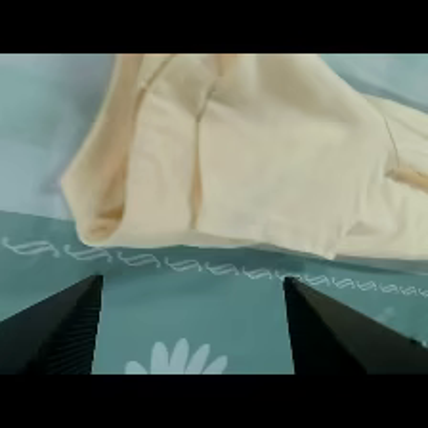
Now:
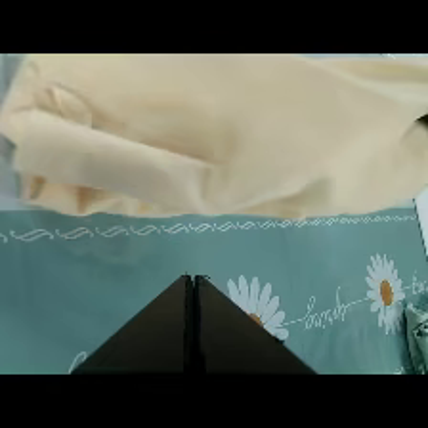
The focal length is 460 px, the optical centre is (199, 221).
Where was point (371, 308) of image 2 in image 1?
out of view
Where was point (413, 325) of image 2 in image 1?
out of view
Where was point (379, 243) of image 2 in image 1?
out of view
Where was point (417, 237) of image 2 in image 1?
out of view
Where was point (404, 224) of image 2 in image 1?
out of view
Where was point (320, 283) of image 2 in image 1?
out of view
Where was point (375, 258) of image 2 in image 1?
out of view
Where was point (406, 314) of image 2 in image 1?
out of view
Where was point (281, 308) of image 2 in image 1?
out of view
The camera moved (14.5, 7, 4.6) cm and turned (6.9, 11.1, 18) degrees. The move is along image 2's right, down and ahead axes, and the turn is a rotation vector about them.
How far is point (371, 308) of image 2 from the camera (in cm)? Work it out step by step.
Match in image 1: out of view, so can't triangulate
Depth by eye ≈ 65.3 cm
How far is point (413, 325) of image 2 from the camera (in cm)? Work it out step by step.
Match in image 1: out of view, so can't triangulate
Depth by eye ≈ 70.8 cm
